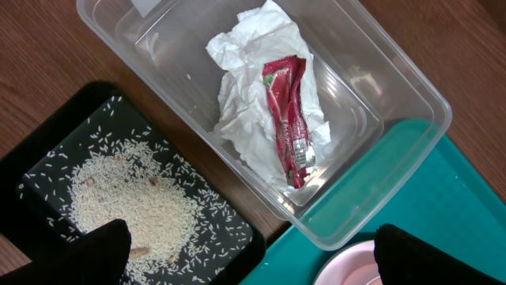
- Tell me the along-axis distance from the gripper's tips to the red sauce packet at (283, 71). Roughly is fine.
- 21 centimetres
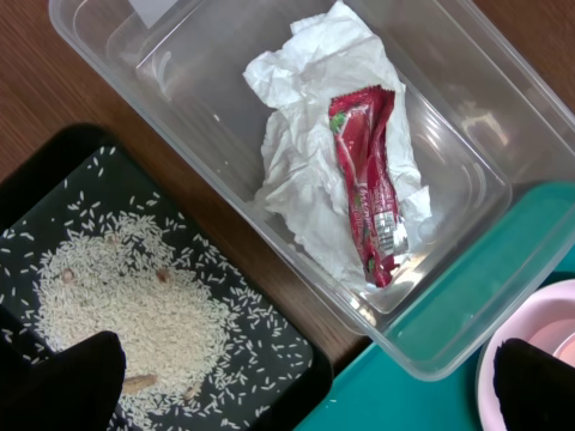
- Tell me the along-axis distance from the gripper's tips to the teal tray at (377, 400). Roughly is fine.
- 16 centimetres
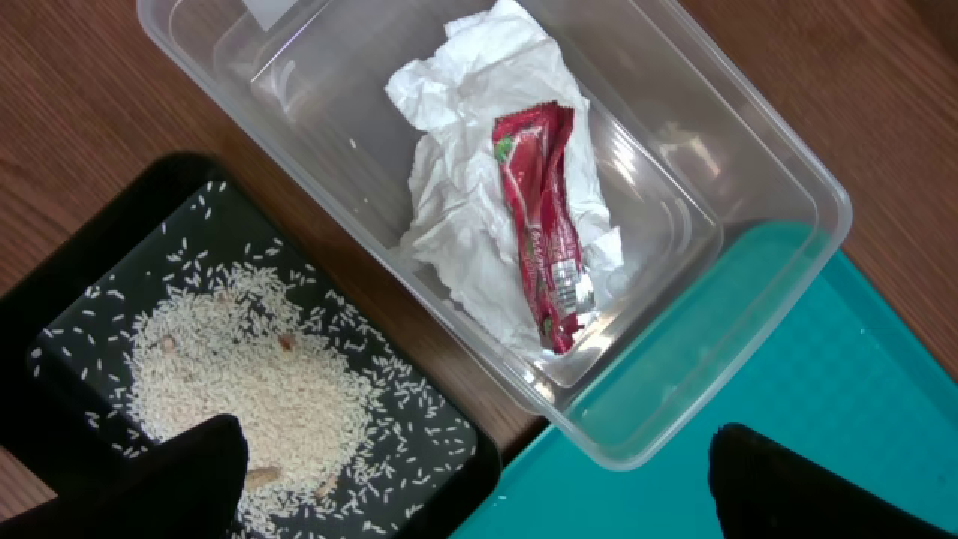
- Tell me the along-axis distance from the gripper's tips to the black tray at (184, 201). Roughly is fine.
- 22 centimetres
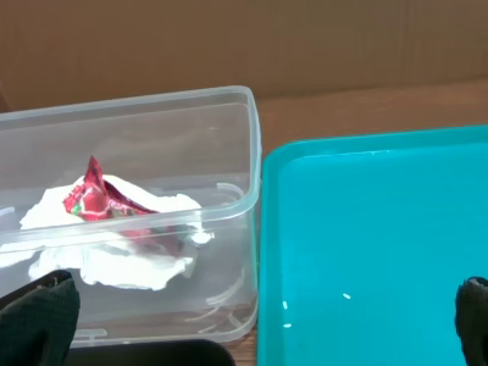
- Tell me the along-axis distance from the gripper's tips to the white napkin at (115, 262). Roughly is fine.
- 13 centimetres
